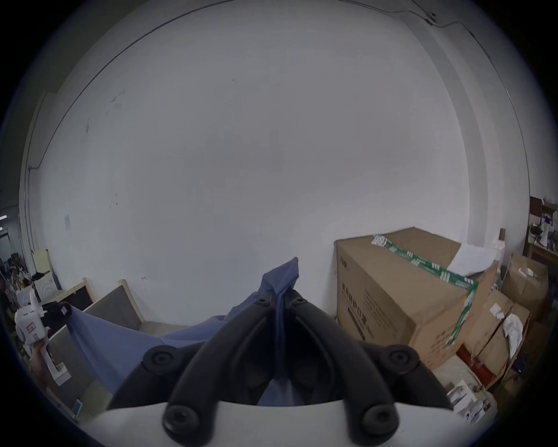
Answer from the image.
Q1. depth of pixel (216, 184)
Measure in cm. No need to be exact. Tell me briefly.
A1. 77cm or so.

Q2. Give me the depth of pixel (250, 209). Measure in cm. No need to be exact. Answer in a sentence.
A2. It's 79cm away.

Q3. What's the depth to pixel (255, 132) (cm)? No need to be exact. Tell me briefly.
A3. 72cm from the camera.

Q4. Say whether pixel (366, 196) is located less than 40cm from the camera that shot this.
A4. No.

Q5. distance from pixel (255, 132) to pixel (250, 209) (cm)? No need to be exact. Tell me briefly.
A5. Somewhere around 39cm.

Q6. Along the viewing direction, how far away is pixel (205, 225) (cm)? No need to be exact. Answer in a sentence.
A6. The camera is 80cm from pixel (205, 225).

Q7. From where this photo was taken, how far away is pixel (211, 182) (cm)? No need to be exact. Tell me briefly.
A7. 76cm, roughly.

